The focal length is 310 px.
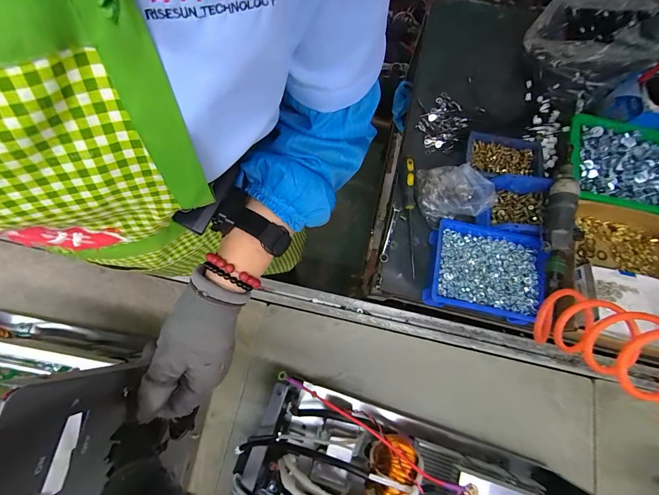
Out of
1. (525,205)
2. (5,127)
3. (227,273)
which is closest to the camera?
(5,127)

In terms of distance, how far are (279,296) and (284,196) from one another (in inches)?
13.01

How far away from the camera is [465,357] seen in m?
0.550

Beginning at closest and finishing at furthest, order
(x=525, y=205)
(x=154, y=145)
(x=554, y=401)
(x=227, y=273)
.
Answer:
(x=154, y=145), (x=227, y=273), (x=554, y=401), (x=525, y=205)

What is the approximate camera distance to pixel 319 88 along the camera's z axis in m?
0.243

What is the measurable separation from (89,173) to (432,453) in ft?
1.665

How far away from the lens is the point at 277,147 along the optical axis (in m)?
0.275

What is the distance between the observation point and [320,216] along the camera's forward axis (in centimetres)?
30.4

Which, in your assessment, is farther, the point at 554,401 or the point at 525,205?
the point at 525,205

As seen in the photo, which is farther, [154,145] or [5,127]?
[154,145]

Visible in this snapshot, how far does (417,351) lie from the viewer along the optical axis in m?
0.553

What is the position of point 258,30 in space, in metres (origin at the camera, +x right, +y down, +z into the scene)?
(-0.035, -0.106, 0.151)

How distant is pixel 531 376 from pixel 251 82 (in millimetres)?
628

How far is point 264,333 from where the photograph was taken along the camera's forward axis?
55.4cm

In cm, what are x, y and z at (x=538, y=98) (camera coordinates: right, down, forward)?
(44.9, -32.0, 66.3)

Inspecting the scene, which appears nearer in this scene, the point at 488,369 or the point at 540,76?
the point at 488,369

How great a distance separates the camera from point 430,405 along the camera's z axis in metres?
0.536

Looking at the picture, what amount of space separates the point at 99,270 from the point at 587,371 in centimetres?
90.0

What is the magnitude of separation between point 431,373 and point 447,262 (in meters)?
0.198

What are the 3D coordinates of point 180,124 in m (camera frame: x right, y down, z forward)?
(-0.078, -0.064, 0.161)

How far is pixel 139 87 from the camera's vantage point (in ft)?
0.468

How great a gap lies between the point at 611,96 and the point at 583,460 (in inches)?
26.74

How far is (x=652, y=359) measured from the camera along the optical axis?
534mm
